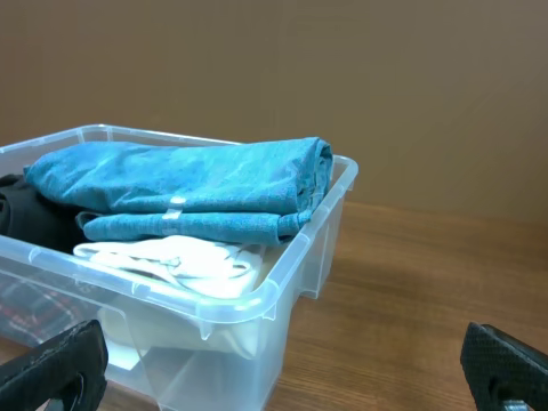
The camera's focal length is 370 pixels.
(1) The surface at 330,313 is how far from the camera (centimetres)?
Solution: 38.2 centimetres
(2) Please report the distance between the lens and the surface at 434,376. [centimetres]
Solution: 31.0 centimetres
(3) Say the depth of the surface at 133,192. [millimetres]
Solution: 319 millimetres
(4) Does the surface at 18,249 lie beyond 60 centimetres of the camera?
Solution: No
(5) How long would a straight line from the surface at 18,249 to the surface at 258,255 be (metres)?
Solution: 0.165 metres
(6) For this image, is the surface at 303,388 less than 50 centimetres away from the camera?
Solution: Yes
